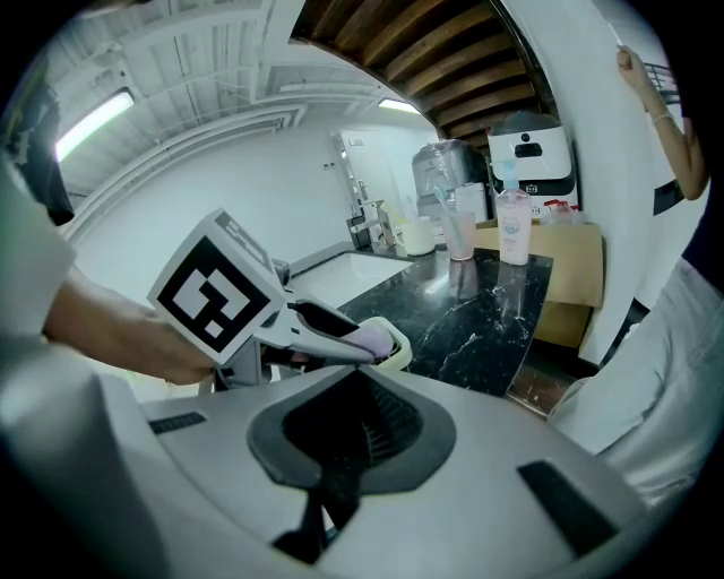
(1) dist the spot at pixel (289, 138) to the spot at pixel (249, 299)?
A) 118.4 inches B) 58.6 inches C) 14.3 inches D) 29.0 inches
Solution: A
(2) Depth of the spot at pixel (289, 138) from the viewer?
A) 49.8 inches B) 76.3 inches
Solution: B
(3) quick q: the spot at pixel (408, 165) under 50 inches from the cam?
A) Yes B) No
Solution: B
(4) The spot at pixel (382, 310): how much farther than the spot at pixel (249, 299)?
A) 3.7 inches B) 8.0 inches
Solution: B
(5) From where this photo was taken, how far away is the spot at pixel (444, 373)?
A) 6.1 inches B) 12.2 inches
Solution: A
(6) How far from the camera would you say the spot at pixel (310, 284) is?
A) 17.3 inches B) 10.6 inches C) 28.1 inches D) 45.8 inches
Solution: C
